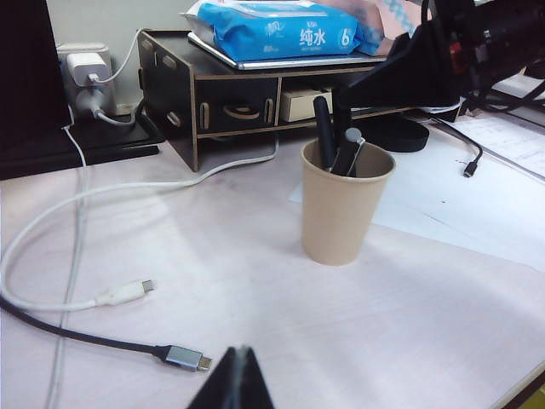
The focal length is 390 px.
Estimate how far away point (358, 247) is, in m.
0.331
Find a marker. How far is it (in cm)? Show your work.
Location: (352, 141)
Opposite edges: (339, 148), (358, 156)
Span in the image = √((358 - 339)² + (156 - 148)²) = 21 px
True span ≈ 1.4 cm
Depth = focal length · true span / span in the image = 390 · 1.4 / 21 = 26.0 cm
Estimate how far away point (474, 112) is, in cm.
72.8
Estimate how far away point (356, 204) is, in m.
0.292
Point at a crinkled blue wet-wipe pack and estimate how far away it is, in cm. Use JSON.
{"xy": [252, 30], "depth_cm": 40.9}
